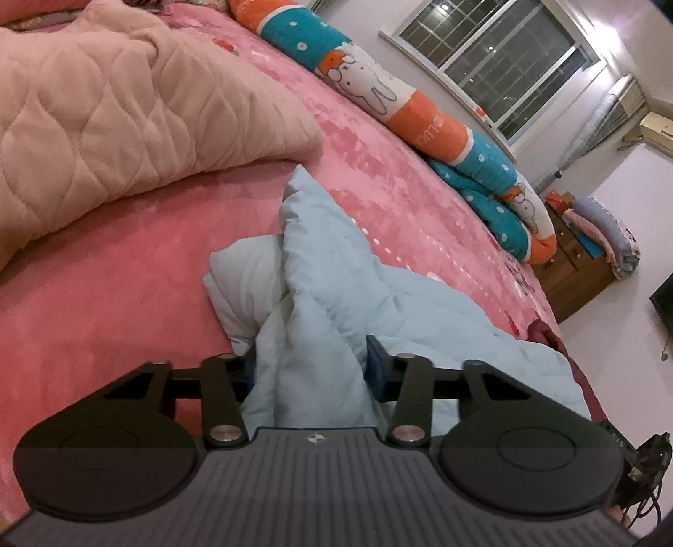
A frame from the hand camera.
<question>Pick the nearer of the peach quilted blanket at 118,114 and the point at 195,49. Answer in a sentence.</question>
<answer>The peach quilted blanket at 118,114 sits closer.</answer>
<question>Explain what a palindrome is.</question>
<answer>A palindrome is a word or phrase that reads the same forwards and backwards, such as "level".</answer>
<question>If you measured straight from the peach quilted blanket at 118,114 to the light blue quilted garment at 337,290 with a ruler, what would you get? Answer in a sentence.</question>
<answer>It's about 13.1cm.</answer>
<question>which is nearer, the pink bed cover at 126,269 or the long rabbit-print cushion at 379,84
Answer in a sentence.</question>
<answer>The pink bed cover is nearer.</answer>
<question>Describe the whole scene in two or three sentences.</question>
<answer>A black gripper is in front of a bed with a pink cover, with a pale blue padded piece of fabric bunched up between its fingers. A peach quilted blanket lies on the left, and a long orange, teal and white cushion with cartoon animals runs along the far side. Beyond the bed are a window, white walls and a wooden cabinet with folded fabric on top.</answer>
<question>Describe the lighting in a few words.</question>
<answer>Bright indoor lighting</answer>
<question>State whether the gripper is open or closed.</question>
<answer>The gripper is partly open, with its fingers on either side of the bunched pale blue fabric.</answer>
